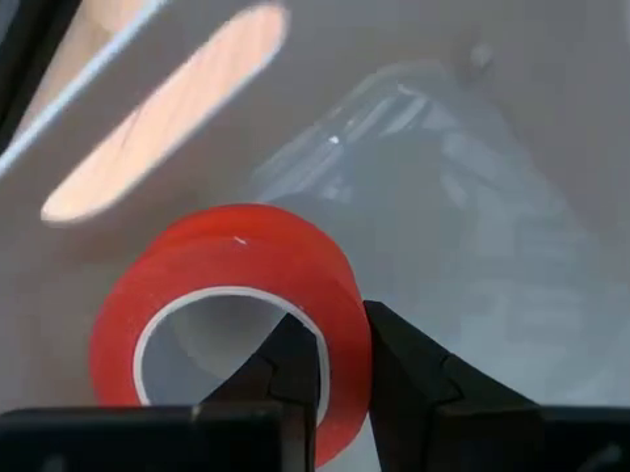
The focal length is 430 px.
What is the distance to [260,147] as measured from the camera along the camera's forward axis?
132 mm

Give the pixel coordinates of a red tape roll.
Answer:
(229, 308)

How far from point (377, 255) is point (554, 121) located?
62mm

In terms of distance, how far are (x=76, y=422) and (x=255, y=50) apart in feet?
0.396

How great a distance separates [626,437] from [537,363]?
102 mm

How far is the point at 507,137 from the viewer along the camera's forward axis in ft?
0.401

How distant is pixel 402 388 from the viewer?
0.073m

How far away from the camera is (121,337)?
80 millimetres

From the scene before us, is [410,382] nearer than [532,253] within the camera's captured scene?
Yes

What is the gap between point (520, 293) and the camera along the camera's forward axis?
127 mm

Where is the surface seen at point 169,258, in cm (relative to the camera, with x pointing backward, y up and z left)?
(-7.6, -0.4, 2.6)

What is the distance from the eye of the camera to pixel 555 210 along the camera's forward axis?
0.402ft

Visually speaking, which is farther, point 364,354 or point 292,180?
point 292,180

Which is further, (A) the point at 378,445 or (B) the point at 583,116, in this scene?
(B) the point at 583,116

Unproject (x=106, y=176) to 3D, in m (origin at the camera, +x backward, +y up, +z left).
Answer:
(-0.142, 0.020, 0.071)

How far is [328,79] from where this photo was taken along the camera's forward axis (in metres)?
0.127

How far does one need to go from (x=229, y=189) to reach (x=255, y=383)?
8.1cm

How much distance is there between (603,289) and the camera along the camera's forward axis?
12.3 cm
